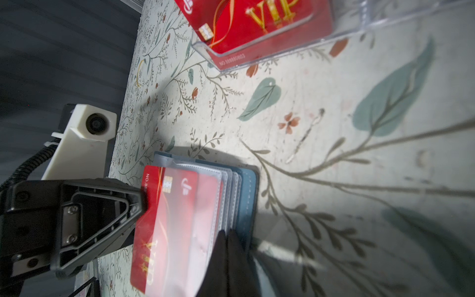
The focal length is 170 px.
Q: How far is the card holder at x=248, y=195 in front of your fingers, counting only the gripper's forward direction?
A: Roughly 1.0 centimetres.
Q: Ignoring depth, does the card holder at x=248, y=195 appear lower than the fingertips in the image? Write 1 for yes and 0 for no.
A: 0.
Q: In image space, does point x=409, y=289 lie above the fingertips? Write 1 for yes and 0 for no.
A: 0.
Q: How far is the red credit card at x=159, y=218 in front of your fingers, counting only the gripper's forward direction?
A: Roughly 2.5 centimetres.
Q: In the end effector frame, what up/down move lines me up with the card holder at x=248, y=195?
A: Should be 2.1 centimetres up.
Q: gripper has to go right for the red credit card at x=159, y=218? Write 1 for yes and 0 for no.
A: 0
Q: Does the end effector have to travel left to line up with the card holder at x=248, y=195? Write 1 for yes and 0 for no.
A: 0
